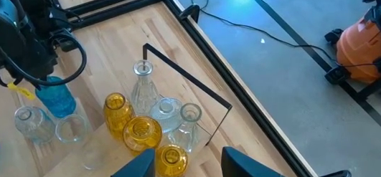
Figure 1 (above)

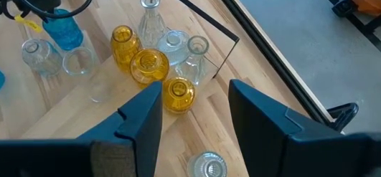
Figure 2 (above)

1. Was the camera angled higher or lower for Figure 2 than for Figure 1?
lower
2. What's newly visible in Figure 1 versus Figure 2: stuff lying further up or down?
up
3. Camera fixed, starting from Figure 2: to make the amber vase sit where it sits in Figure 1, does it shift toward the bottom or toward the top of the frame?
toward the bottom
